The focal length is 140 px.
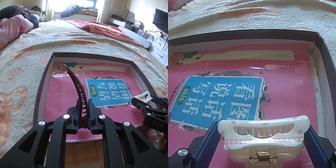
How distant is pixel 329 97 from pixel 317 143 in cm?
7.1

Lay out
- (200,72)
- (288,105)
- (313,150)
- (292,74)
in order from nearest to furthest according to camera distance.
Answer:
(313,150), (288,105), (292,74), (200,72)

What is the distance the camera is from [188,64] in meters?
0.239

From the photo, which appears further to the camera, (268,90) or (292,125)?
(268,90)

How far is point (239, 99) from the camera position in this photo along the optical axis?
0.164 meters

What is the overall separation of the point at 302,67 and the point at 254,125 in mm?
126

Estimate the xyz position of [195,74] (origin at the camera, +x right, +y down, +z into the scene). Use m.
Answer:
(-0.092, -0.017, 0.215)

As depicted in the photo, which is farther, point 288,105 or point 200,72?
point 200,72

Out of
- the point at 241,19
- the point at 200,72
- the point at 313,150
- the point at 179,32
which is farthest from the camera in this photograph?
the point at 179,32

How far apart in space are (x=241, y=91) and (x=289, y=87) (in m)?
0.061

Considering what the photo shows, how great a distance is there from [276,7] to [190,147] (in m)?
0.423

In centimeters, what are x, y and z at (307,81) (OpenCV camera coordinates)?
(7.3, -0.4, 17.3)

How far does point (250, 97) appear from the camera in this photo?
164mm

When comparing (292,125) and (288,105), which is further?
(288,105)

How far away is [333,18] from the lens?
0.984ft

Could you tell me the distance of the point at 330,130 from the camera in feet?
0.373

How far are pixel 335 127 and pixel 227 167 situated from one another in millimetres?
107

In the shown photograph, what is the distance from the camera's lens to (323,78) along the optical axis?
15.6 centimetres

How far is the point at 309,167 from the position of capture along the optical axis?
0.334 ft

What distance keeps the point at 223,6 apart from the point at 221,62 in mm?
350

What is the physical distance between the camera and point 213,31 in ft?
1.058

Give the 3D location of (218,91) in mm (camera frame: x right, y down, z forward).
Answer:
(-44, 9, 177)

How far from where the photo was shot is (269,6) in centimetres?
38.3
